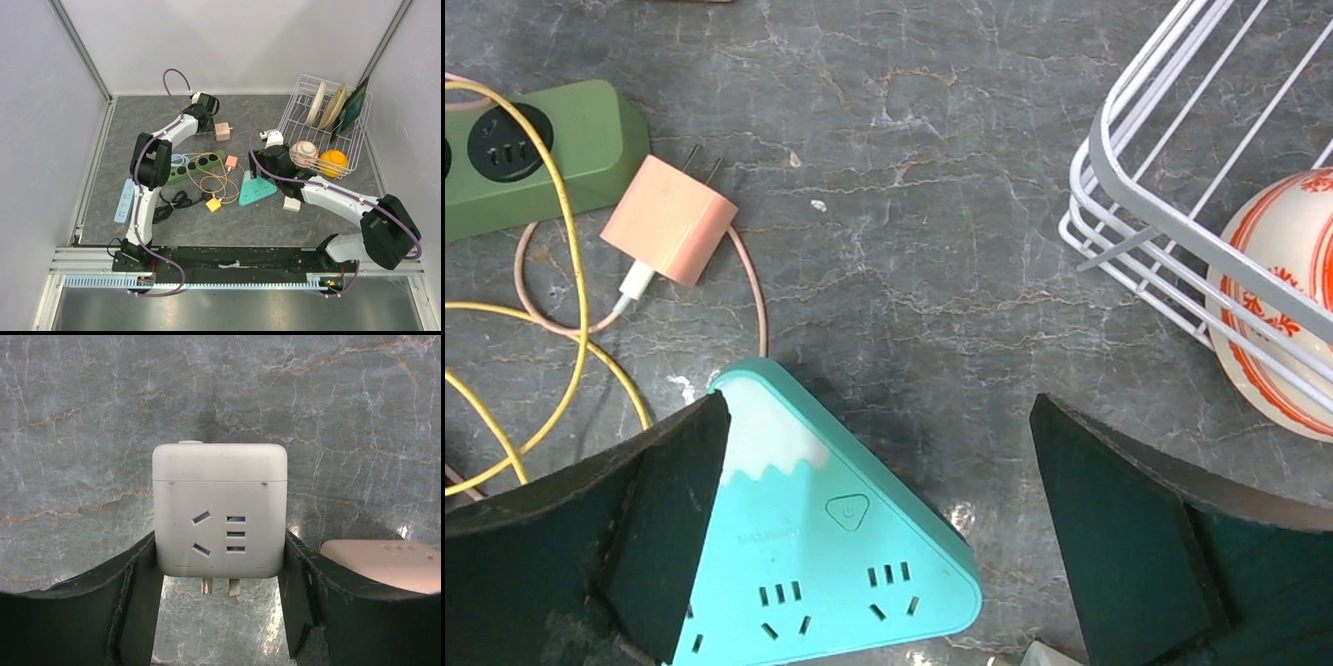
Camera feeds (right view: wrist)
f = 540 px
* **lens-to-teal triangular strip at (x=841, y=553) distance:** 0.20 meters.
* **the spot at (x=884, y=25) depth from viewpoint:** 0.27 meters.
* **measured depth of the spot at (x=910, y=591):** 0.20 meters.
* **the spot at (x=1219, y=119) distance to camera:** 0.26 meters.
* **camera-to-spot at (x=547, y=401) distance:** 0.25 meters.
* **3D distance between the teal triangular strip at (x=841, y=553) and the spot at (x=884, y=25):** 0.24 meters.
